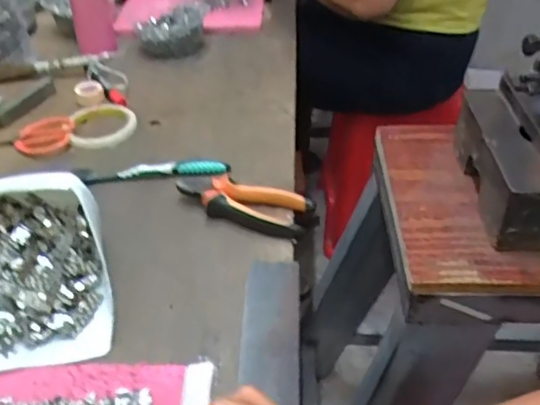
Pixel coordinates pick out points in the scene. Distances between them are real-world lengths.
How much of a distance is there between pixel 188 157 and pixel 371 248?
351 millimetres

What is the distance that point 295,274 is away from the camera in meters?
0.523

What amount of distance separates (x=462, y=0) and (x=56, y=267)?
3.298 ft

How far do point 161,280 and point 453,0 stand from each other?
0.924 m

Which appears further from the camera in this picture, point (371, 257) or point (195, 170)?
point (371, 257)

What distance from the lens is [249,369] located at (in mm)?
455

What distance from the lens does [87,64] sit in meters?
0.881

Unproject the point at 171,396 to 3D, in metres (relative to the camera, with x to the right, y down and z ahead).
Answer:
(-0.076, 0.149, 0.428)

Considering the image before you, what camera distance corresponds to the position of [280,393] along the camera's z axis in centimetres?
43.6

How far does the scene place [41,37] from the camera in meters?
1.030

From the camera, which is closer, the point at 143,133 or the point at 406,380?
the point at 406,380

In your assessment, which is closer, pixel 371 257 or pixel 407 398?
pixel 407 398

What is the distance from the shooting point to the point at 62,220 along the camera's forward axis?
21.26 inches

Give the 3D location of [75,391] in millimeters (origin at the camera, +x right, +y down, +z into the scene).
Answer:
(-151, 147, 430)

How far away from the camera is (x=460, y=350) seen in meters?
0.631

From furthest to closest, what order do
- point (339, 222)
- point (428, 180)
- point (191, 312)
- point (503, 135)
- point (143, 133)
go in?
point (339, 222), point (143, 133), point (428, 180), point (503, 135), point (191, 312)

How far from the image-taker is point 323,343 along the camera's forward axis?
114.1 centimetres

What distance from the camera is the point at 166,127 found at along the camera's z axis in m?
0.769

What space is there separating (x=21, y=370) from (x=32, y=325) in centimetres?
3.9

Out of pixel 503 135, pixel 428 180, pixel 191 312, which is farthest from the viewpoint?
pixel 428 180

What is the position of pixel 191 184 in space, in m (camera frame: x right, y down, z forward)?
(-0.088, -0.020, 0.622)

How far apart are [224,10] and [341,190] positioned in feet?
2.150

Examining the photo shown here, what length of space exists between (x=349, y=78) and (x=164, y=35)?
54.5cm
